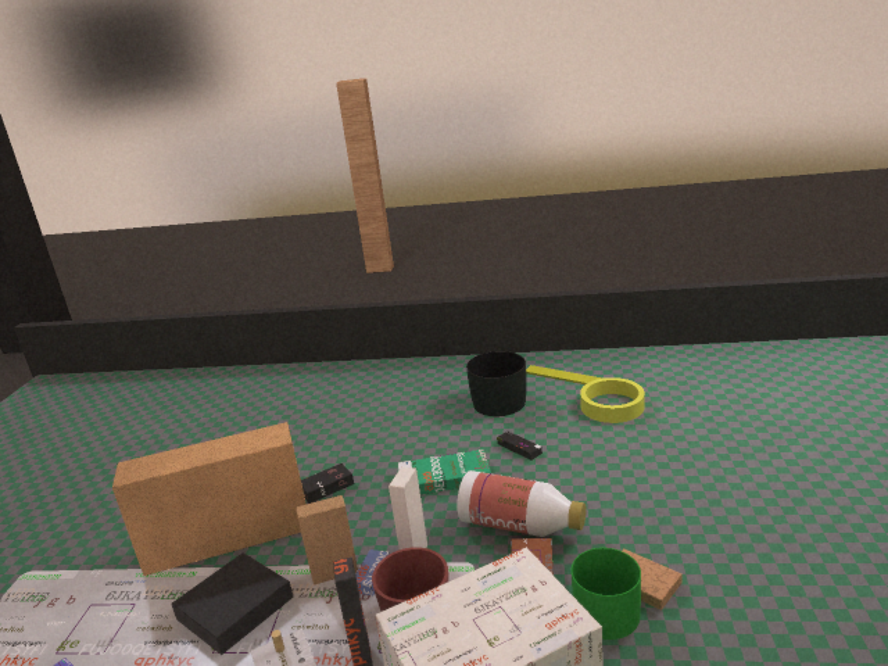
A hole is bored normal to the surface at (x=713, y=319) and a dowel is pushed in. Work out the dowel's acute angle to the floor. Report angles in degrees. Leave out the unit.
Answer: 0
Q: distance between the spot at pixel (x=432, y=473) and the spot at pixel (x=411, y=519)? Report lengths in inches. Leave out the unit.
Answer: 6
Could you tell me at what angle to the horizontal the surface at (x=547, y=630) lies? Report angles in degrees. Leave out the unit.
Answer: 0
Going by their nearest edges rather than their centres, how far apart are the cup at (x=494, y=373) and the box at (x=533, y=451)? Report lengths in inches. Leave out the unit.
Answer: 2
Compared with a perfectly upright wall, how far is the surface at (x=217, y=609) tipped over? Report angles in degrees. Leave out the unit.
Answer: 90
